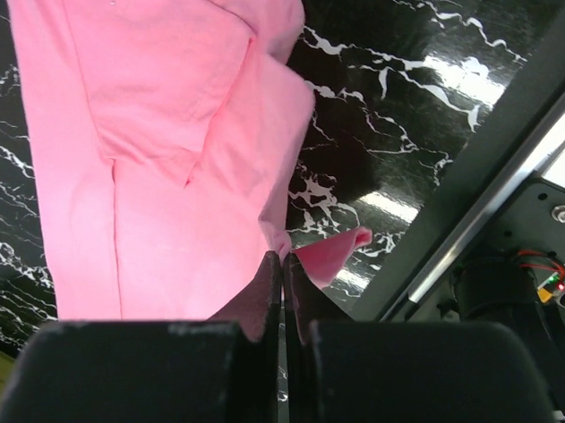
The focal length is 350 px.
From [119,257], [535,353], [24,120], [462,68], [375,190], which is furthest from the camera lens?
[119,257]

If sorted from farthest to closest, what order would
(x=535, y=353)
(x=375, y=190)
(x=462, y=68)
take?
(x=375, y=190) → (x=462, y=68) → (x=535, y=353)

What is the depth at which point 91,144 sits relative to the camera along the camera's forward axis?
386mm

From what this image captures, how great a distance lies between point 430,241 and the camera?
330 millimetres

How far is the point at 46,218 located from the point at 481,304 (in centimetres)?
52.6

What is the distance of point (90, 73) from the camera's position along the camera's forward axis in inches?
13.45

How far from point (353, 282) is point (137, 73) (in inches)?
11.75

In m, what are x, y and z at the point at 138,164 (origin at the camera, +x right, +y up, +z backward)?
(-0.154, 0.051, -0.375)

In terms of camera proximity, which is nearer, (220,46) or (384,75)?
(384,75)

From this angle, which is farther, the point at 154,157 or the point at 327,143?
the point at 154,157

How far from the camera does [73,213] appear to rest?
455mm

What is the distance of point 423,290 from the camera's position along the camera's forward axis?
355mm

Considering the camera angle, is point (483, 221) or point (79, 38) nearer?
point (483, 221)

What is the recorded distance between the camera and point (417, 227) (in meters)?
0.326

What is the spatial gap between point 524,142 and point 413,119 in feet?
0.277

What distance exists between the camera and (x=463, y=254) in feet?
1.051

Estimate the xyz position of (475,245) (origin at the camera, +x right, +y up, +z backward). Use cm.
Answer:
(17.2, -3.0, -30.8)

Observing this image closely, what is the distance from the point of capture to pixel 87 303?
55.2 cm

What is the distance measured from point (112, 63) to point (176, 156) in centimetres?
10.3

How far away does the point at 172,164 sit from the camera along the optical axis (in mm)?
358

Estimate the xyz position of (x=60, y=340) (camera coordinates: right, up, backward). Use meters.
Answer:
(-0.021, -0.012, -0.033)

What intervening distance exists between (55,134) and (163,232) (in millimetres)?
164

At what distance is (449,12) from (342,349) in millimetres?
279
